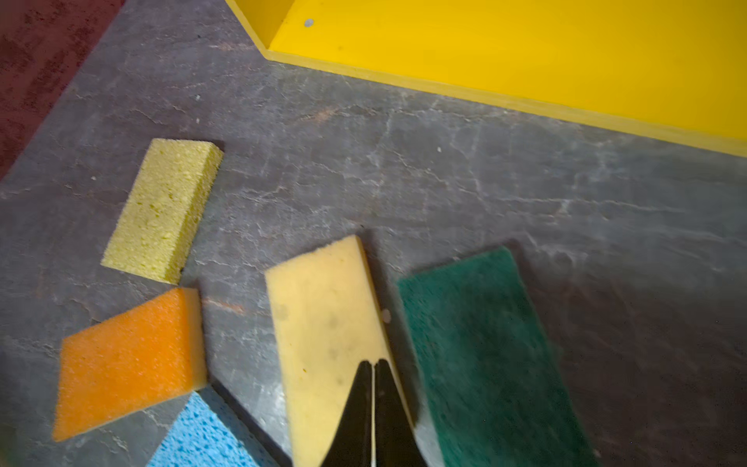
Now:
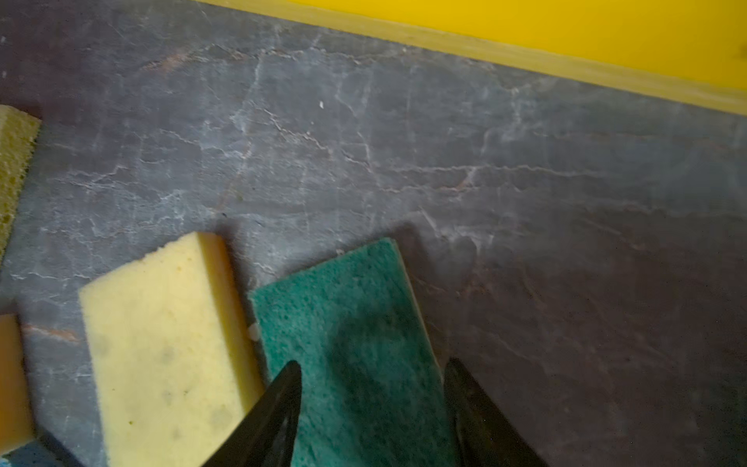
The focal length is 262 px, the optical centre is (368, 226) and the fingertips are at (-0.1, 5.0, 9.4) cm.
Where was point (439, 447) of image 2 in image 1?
[555, 410]
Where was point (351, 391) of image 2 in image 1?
[480, 360]
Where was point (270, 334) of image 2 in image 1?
[412, 312]
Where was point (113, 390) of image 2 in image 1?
[290, 345]
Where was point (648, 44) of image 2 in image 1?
[714, 114]
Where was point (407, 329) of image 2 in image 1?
[525, 316]
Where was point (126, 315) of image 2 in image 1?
[300, 291]
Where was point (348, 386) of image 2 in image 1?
[478, 356]
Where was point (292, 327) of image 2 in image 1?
[429, 309]
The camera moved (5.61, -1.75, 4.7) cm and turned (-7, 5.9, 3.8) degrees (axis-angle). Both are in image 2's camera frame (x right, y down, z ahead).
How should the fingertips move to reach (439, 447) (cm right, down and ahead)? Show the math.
Match in image 1: (555, 410)
Lens distortion: small
Without the rotation = (555, 410) rotated by (7, -5.9, -3.8) degrees = (515, 346)
Shift in y = 346 - 447 = -101 px
Pixels from centre = 346 - 226 = 120 px
Depth = (focal length * move down - pixels from centre * move ahead) / shift = (262 * (-1.75) - 120 * 4.7) / (-101) = (-458.5 - 564) / (-101) = -1022.5 / (-101) = 10.1 cm
Right of the camera: about 2.8 cm
Down from the camera: about 8.0 cm
Offset = (right, down, depth) - fingertips = (2.8, 8.0, 10.1) - (-0.1, 5.0, 9.4) = (2.9, 3.0, 0.7) cm
Would closing now pinch that exact spot? no
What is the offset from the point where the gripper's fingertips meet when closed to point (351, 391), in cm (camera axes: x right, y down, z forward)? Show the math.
Match in image 1: (480, 360)
Lens distortion: small
Without the rotation = (480, 360) rotated by (7, -5.9, -3.8) degrees = (451, 312)
Shift in x = 451 - 351 = 100 px
Pixels from centre = 451 - 368 = 83 px
Depth = (focal length * move right - pixels from centre * move ahead) / shift = (262 * 5.61 - 83 * 4.7) / 100 = (1469.82 - 390.1) / 100 = 1079.72 / 100 = 10.8 cm
Right of the camera: about -0.7 cm
Down from the camera: about 6.4 cm
Offset = (right, down, depth) - fingertips = (-0.7, 6.4, 10.8) - (-0.1, 5.0, 9.4) = (-0.6, 1.4, 1.4) cm
Would closing now pinch that exact spot? no
